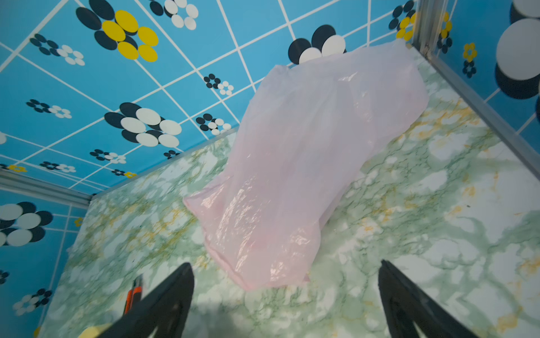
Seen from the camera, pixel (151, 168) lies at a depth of 0.664 m.
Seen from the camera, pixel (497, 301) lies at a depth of 0.215 m.
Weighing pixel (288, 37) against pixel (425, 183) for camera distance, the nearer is pixel (425, 183).
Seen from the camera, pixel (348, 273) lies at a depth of 0.284 m.
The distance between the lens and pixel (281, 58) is 0.436 m.
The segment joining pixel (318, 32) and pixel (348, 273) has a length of 0.438 m.
